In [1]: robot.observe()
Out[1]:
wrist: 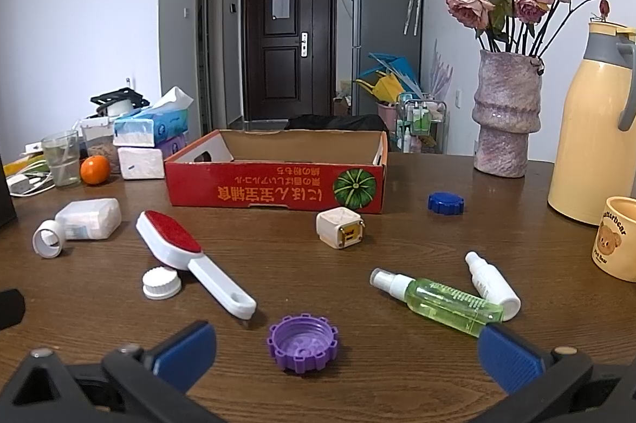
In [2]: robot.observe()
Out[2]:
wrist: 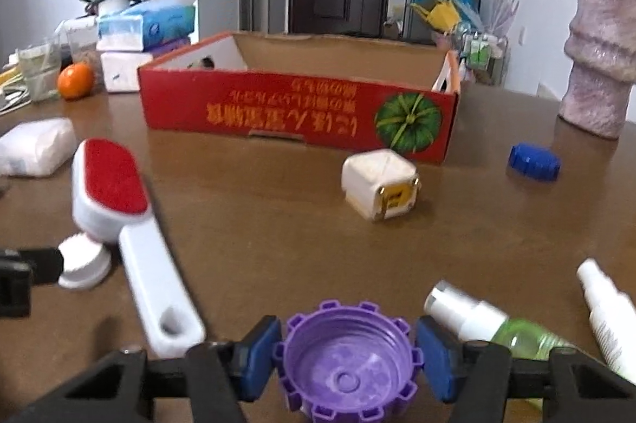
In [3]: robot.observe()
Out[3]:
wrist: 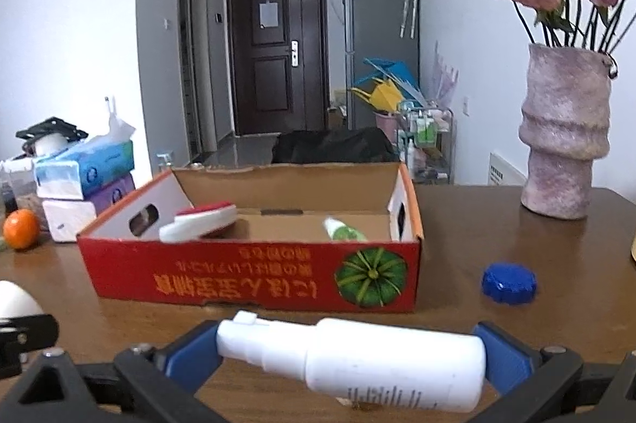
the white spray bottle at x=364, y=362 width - 2.5 cm
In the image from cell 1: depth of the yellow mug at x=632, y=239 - 38.8 cm
